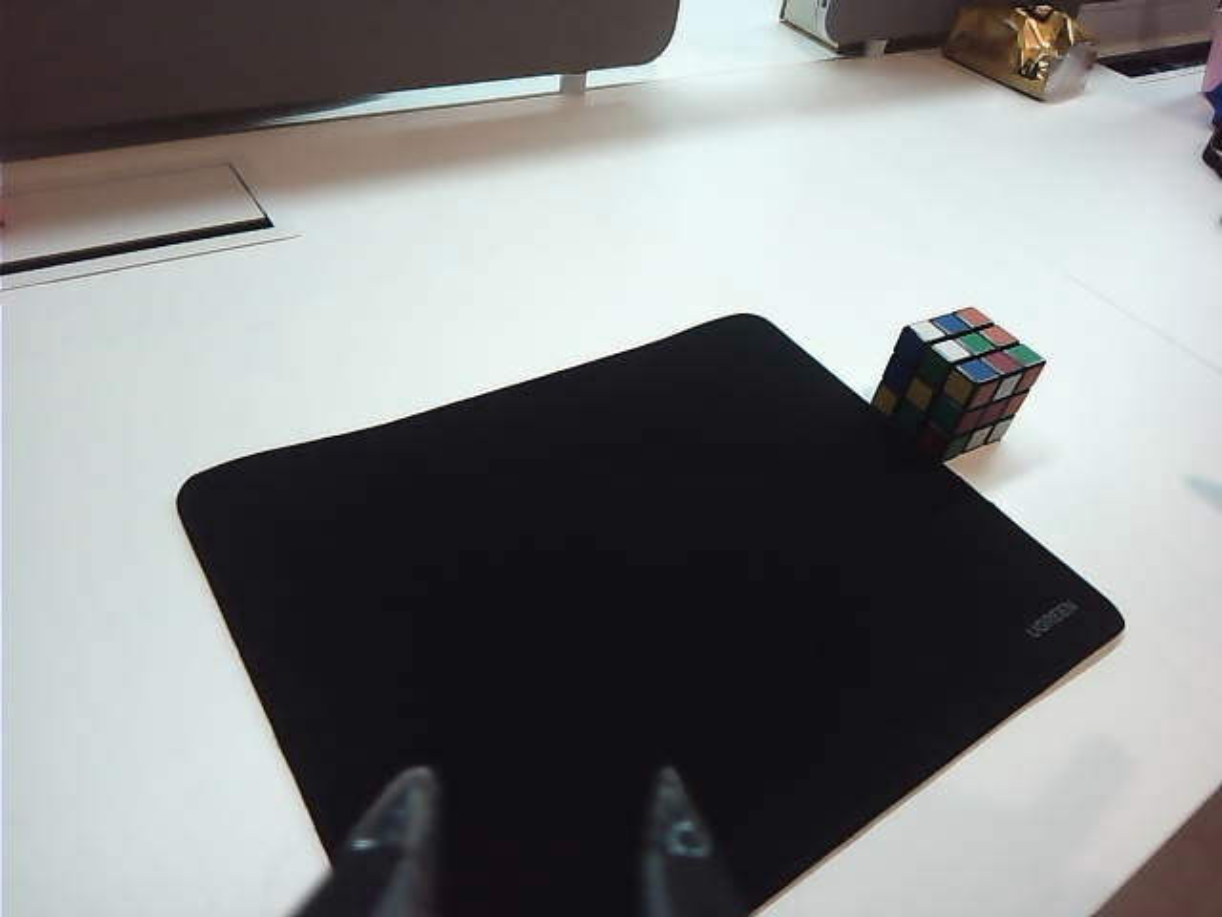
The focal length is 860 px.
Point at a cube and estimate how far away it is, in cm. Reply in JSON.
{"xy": [957, 383], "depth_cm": 46.7}
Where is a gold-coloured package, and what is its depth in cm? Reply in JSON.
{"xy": [1033, 48], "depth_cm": 96.7}
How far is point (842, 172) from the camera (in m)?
0.761
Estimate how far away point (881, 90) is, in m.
0.926
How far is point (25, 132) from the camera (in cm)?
57.0
